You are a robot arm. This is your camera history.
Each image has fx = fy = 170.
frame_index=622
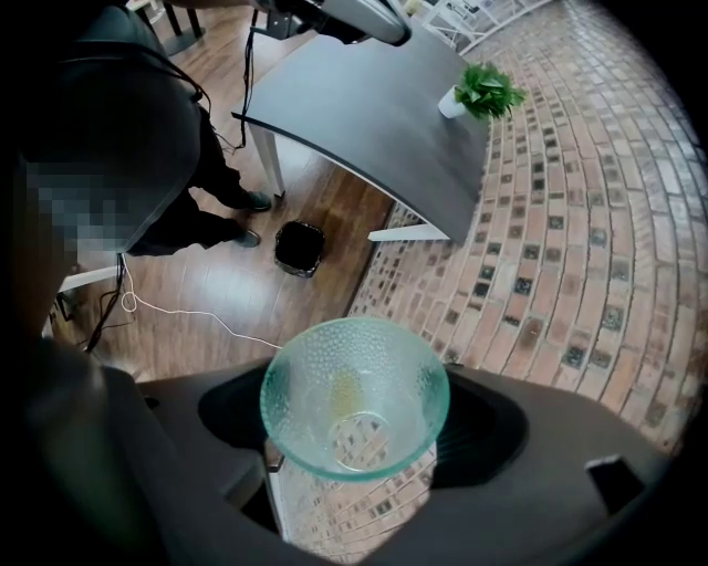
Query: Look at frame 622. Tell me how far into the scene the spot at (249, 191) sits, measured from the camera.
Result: approximately 33.6 inches
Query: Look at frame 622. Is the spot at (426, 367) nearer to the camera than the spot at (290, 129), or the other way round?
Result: the spot at (426, 367)
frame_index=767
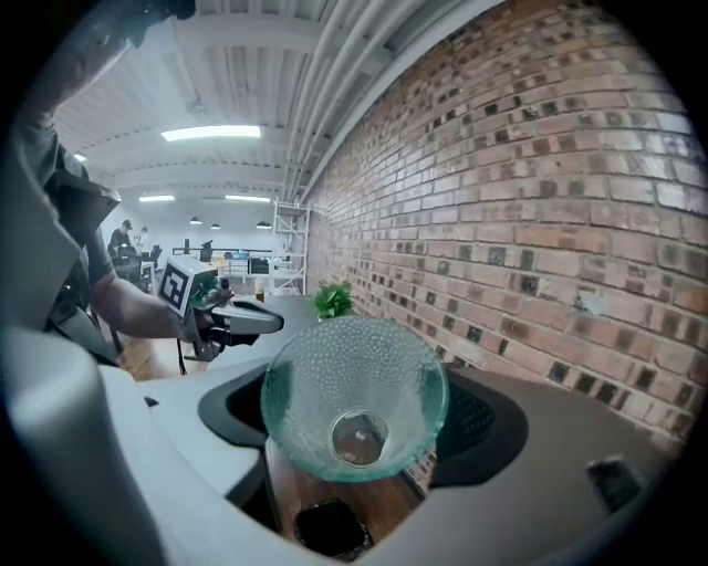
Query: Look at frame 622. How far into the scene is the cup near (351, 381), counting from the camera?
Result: approximately 4.0 inches
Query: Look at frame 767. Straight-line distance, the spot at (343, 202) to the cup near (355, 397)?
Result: approximately 59.0 inches
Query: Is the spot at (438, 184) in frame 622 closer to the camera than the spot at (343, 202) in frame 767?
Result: yes
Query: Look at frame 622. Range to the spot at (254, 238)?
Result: approximately 38.5 inches
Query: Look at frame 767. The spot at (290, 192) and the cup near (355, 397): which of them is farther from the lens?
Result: the spot at (290, 192)
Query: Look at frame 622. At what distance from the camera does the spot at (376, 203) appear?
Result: approximately 46.1 inches
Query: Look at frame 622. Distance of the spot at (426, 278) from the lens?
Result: approximately 25.7 inches
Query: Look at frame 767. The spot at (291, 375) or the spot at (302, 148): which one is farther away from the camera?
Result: the spot at (302, 148)
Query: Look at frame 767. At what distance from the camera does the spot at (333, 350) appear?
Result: approximately 3.8 inches
